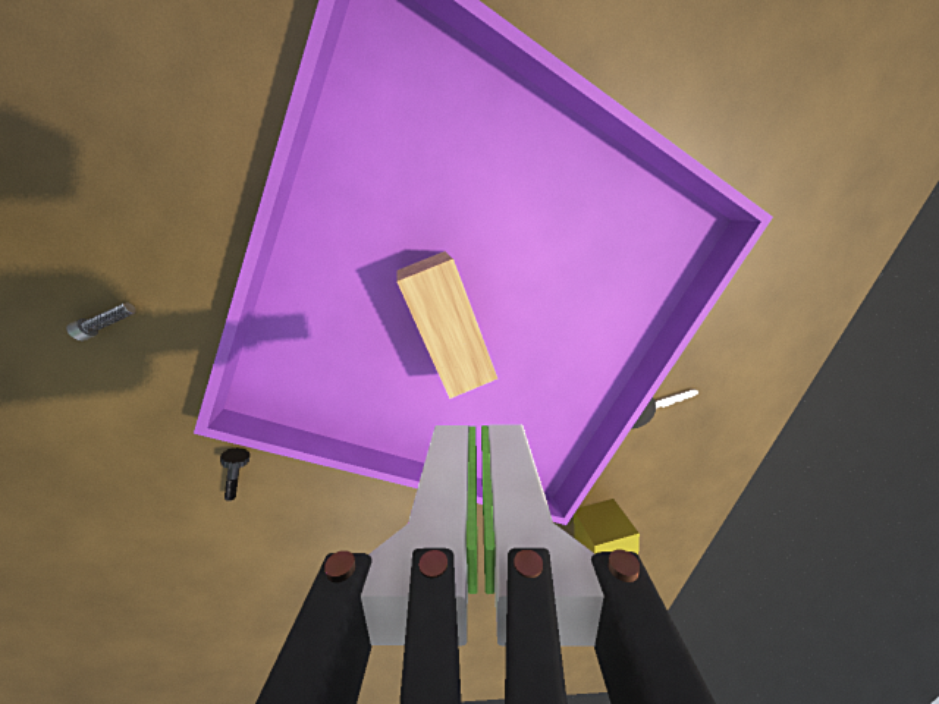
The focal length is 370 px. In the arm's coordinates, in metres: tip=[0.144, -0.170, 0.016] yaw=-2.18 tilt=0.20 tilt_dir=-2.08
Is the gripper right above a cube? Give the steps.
Cube: at (605, 528)
Going straight down, the gripper lands at: (443, 342)
Error right in the image ≈ 0.111 m
Error up in the image ≈ -0.158 m
Image right, in the arm's axes = (cos(yaw), sin(yaw)) = (cos(-2.18), sin(-2.18)) = (-0.572, -0.820)
Image up, in the arm's axes = (-sin(yaw), cos(yaw)) = (0.820, -0.572)
Move = error right × image right + error up × image up = 0.111 × (-0.572, -0.820) + (-0.158) × (0.820, -0.572) = (-0.193, -0.001) m
New position = tip + move = (0.144, -0.170) + (-0.193, -0.001) = (-0.049, -0.171) m
Length of the move = √((-0.193)² + (-0.001)²) = 0.193 m
Lined up (within 0.02 m)? 0.193 ≥ 0.02, so no
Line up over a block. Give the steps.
Block: at (446, 323)
Going straight down, the gripper lands at: (443, 342)
Error right in the image ≈ 0.002 m
Error up in the image ≈ 0.009 m
Image right, in the arm's axes = (cos(yaw), sin(yaw)) = (cos(-2.18), sin(-2.18)) = (-0.572, -0.820)
Image up, in the arm's axes = (-sin(yaw), cos(yaw)) = (0.820, -0.572)
Move = error right × image right + error up × image up = 0.002 × (-0.572, -0.820) + 0.009 × (0.820, -0.572) = (0.006, -0.007) m
New position = tip + move = (0.144, -0.170) + (0.006, -0.007) = (0.150, -0.177) m
Length of the move = √(0.006² + (-0.007)²) = 0.009 m
Lined up to begin with (within 0.02 m)? 0.009 < 0.02, so yes
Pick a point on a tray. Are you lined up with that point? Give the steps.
Tray: at (524, 229)
Going straight down, the gripper lands at: (443, 342)
Error right in the image ≈ 0.050 m
Error up in the image ≈ 0.049 m
Image right, in the arm's axes = (cos(yaw), sin(yaw)) = (cos(-2.18), sin(-2.18)) = (-0.572, -0.820)
Image up, in the arm's axes = (-sin(yaw), cos(yaw)) = (0.820, -0.572)
Move = error right × image right + error up × image up = 0.050 × (-0.572, -0.820) + 0.049 × (0.820, -0.572) = (0.012, -0.069) m
New position = tip + move = (0.144, -0.170) + (0.012, -0.069) = (0.156, -0.239) m
Length of the move = √(0.012² + (-0.069)²) = 0.070 m
Lined up (within 0.02 m)? 0.070 ≥ 0.02, so no
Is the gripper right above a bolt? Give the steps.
Bolt: at (234, 461)
Going straight down, the gripper lands at: (443, 342)
Error right in the image ≈ -0.118 m
Error up in the image ≈ -0.068 m
Image right, in the arm's axes = (cos(yaw), sin(yaw)) = (cos(-2.18), sin(-2.18)) = (-0.572, -0.820)
Image up, in the arm's axes = (-sin(yaw), cos(yaw)) = (0.820, -0.572)
Move = error right × image right + error up × image up = -0.118 × (-0.572, -0.820) + (-0.068) × (0.820, -0.572) = (0.012, 0.136) m
New position = tip + move = (0.144, -0.170) + (0.012, 0.136) = (0.156, -0.034) m
Length of the move = √(0.012² + 0.136²) = 0.137 m
Lined up (within 0.02 m)? 0.137 ≥ 0.02, so no
